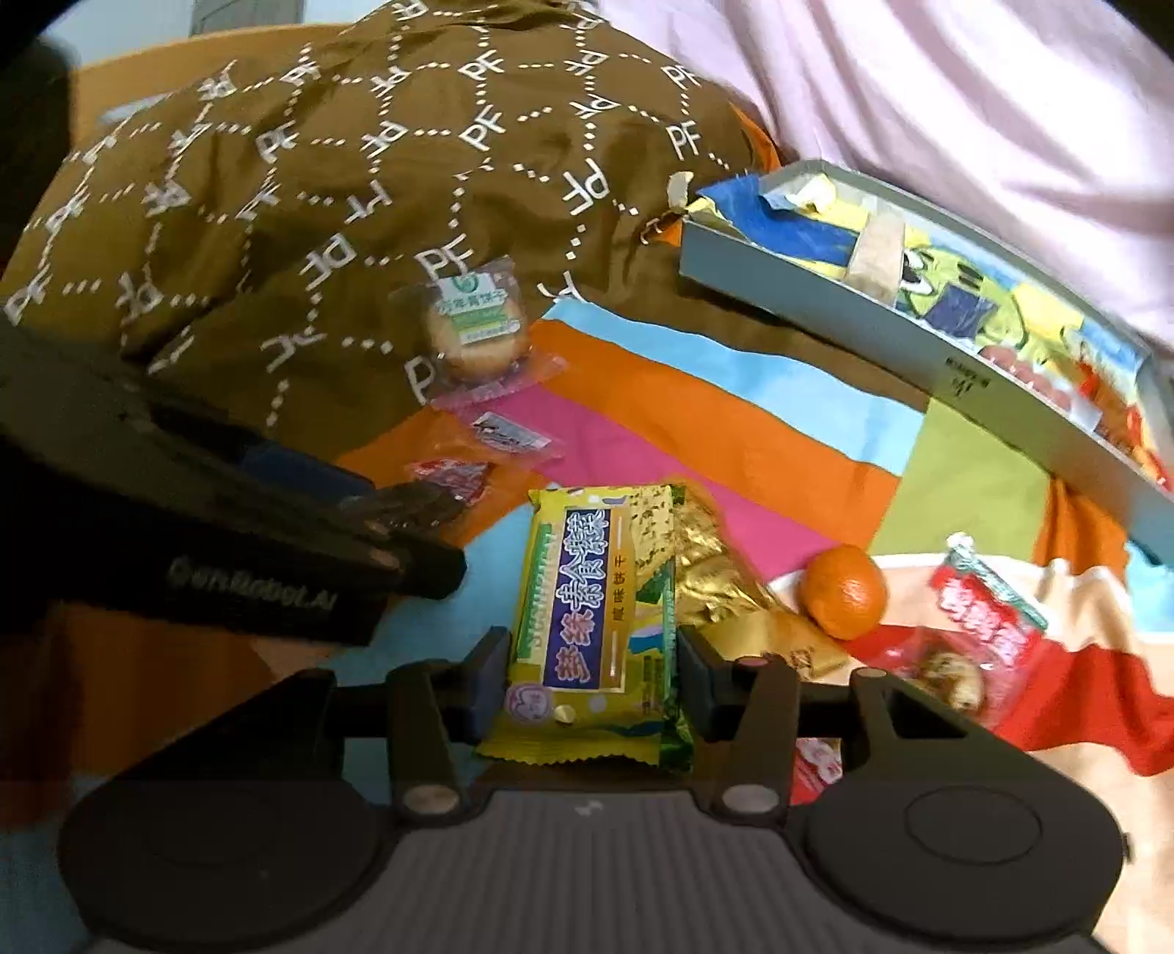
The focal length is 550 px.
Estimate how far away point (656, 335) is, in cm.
27.1
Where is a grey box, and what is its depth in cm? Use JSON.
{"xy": [756, 276], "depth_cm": 25.1}
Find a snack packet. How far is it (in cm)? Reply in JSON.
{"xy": [475, 323], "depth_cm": 22.6}
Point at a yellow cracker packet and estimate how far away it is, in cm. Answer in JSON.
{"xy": [593, 660], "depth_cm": 13.2}
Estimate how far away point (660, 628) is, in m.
0.135
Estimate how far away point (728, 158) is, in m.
0.330
